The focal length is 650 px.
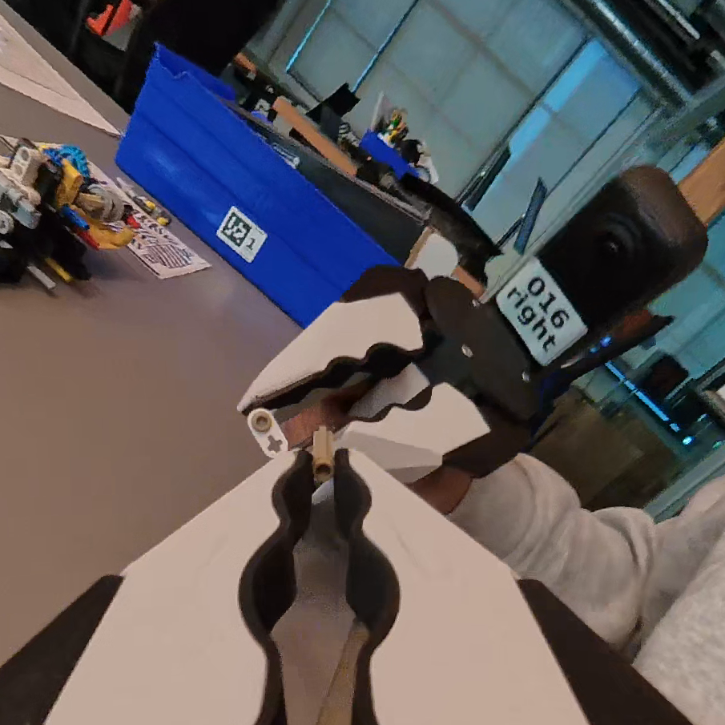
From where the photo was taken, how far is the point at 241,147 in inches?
24.01

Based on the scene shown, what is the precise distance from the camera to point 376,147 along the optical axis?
107.23 inches

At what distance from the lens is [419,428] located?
0.223 metres

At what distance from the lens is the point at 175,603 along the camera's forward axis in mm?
83

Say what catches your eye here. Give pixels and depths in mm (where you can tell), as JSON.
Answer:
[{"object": "pin", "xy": [322, 464]}, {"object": "blue bin", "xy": [237, 203], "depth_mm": 625}, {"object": "connector", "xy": [268, 430], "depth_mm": 186}]

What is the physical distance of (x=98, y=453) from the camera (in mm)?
269

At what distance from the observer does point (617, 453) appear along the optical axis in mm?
4621
